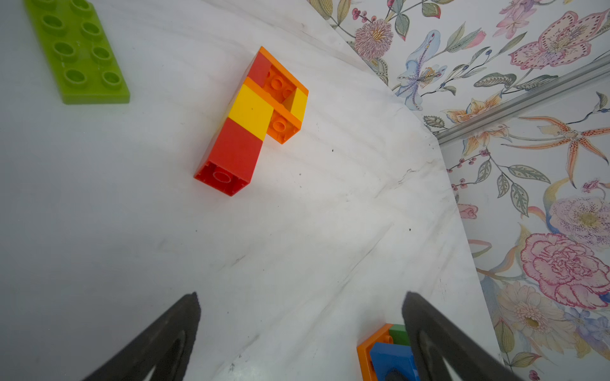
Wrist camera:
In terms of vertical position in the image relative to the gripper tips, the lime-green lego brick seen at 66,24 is further up.
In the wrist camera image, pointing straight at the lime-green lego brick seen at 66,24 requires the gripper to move up.
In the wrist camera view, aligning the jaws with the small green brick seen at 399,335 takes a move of 0.101 metres to the right and 0.144 metres down.
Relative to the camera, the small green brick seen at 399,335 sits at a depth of 0.223 metres.
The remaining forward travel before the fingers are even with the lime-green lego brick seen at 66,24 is 0.091 metres.
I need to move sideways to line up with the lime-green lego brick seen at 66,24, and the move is 0.140 metres to the left.
